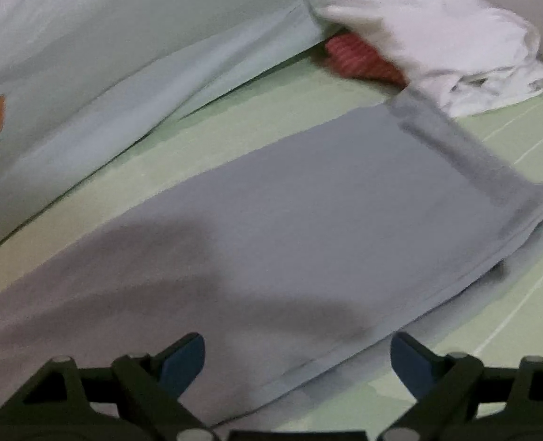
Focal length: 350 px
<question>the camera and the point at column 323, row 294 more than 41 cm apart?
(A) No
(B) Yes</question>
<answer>(A) No</answer>
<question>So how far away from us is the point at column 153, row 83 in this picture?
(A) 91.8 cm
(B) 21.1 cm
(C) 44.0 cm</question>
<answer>(C) 44.0 cm</answer>
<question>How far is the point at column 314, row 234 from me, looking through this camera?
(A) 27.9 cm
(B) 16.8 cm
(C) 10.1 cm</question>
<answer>(A) 27.9 cm</answer>
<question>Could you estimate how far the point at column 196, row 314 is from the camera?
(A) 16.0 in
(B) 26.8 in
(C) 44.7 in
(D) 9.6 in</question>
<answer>(D) 9.6 in</answer>
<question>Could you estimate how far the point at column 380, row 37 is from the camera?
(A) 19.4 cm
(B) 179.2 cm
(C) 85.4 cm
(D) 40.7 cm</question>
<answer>(D) 40.7 cm</answer>
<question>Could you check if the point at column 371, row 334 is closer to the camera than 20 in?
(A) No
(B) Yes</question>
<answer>(B) Yes</answer>
